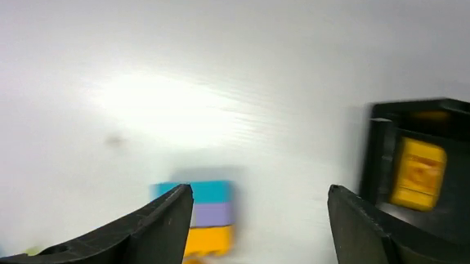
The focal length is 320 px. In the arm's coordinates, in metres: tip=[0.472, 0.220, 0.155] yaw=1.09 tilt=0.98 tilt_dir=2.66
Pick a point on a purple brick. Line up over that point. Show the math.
Purple brick: at (208, 215)
Spot straight below the gripper: (261, 189)
Offset right in the image ≈ -0.044 m
Offset up in the image ≈ -0.021 m
Image right, in the arm's axes = (cos(yaw), sin(yaw)) = (cos(1.09), sin(1.09)) = (0.462, 0.887)
Image up, in the arm's axes = (-sin(yaw), cos(yaw)) = (-0.887, 0.462)
Move = offset right · image right + offset up · image up = -0.044 · (0.462, 0.887) + (-0.021) · (-0.887, 0.462) = (-0.002, -0.049) m
Goal = tip + move = (0.472, 0.220) + (-0.002, -0.049) = (0.470, 0.171) m
Length of the move = √((-0.002)² + (-0.049)²) = 0.049 m
Already lined up (within 0.02 m)? 0.049 ≥ 0.02, so no
